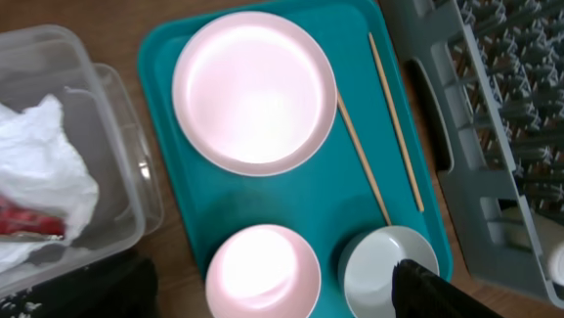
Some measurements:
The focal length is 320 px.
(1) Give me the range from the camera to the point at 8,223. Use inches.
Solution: Around 10.8 inches
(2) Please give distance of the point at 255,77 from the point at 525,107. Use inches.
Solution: Around 14.7 inches
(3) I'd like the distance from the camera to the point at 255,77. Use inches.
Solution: Around 14.9 inches
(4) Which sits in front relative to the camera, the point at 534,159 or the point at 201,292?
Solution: The point at 201,292
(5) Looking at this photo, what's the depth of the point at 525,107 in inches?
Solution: Around 17.3 inches
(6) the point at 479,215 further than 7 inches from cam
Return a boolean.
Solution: True
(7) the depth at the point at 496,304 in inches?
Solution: Around 17.7 inches
